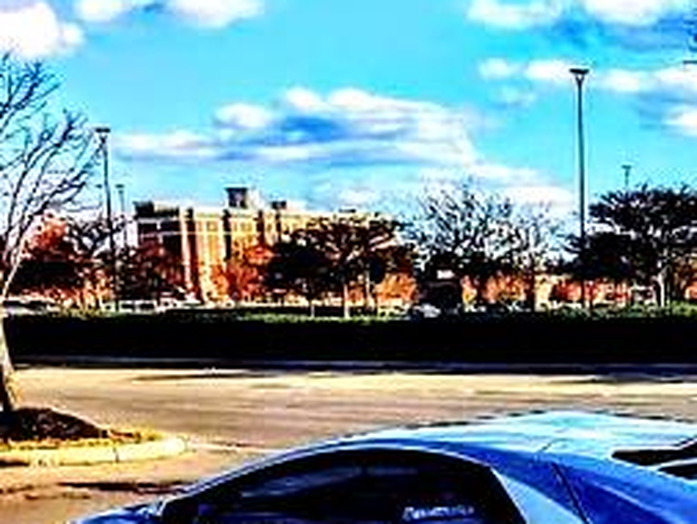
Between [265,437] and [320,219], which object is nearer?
[265,437]

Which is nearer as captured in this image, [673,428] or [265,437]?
[673,428]

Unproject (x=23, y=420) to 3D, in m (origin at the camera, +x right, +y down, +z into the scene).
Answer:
(-3.74, 1.87, 16.97)

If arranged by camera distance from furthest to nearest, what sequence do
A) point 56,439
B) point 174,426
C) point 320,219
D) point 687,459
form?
point 320,219, point 174,426, point 56,439, point 687,459

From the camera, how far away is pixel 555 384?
87.1 feet

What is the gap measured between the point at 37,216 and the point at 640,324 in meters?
19.0

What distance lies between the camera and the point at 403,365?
35792 millimetres

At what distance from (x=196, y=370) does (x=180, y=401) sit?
11210 mm

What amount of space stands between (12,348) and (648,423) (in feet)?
141

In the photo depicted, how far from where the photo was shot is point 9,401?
1726 centimetres

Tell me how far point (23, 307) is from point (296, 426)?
60.1 m

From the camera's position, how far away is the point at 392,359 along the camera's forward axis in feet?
121

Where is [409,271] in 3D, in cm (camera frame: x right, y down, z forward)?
(251, 41, 5830)

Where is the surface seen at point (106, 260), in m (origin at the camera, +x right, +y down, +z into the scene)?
(-10.57, 0.03, 64.66)

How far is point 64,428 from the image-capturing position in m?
16.8

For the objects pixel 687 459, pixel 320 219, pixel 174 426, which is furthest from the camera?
pixel 320 219

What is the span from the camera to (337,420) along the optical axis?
19.9m

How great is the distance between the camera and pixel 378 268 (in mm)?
56877

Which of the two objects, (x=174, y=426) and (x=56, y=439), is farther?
(x=174, y=426)

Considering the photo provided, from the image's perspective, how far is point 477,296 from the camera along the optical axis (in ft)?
201

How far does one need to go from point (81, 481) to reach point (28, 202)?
16.1 ft

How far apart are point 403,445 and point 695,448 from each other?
1.11 m

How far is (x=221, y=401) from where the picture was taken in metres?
24.6
